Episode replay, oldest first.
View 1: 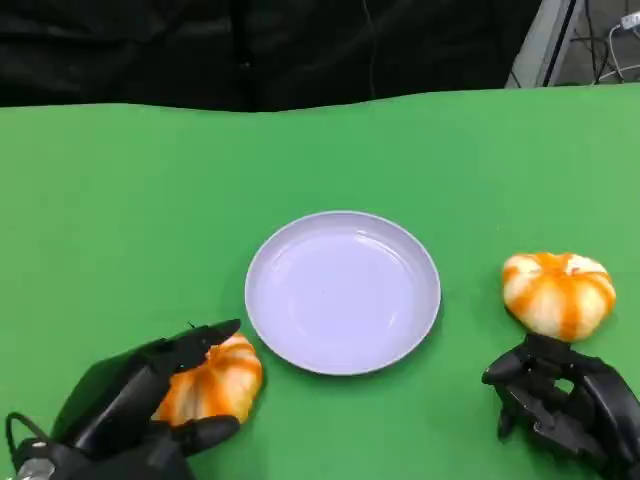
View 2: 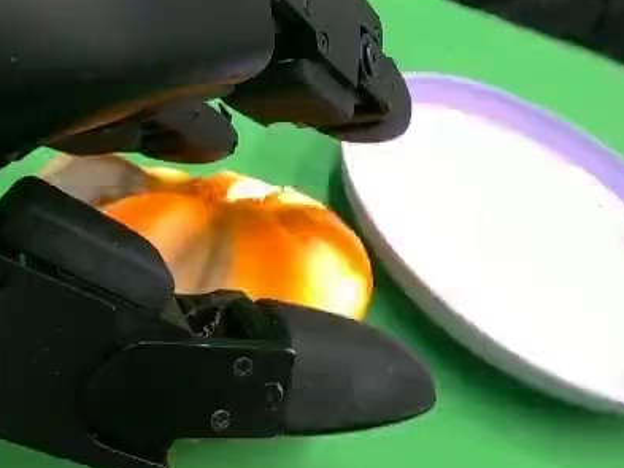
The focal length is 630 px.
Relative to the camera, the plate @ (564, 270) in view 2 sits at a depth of 28.8 cm.
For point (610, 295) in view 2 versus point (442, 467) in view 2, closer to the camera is point (442, 467) in view 2.
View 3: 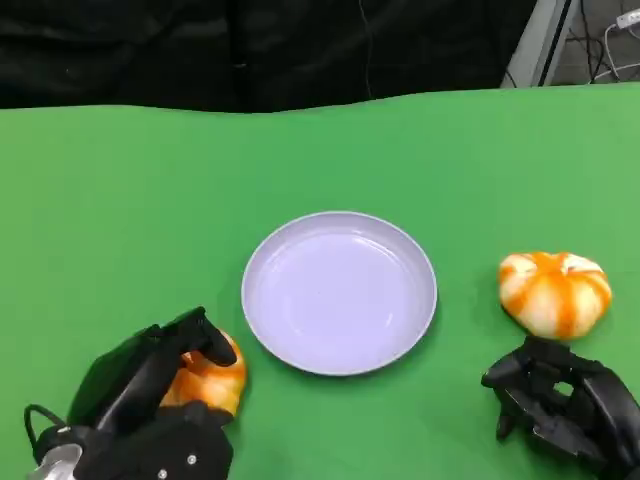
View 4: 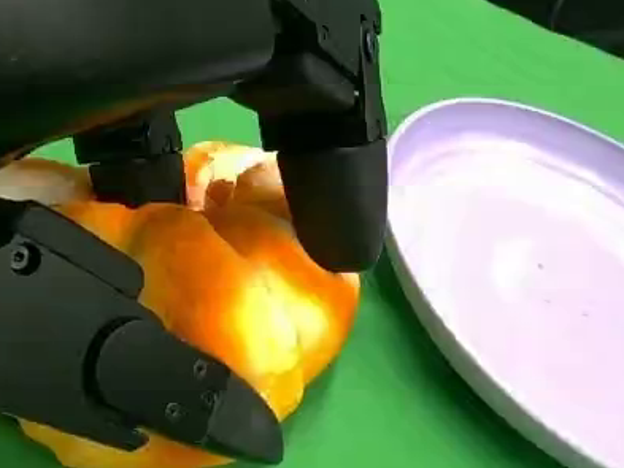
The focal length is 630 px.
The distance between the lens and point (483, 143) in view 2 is 33.5 cm.
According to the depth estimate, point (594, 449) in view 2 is 21.9 cm from the camera.
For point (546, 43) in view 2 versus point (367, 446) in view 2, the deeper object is point (546, 43) in view 2.
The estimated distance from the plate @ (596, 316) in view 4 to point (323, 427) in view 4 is 13.4 cm.
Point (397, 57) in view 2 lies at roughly 39.8 cm from the camera.
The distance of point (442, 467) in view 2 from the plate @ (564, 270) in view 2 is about 13.6 cm.
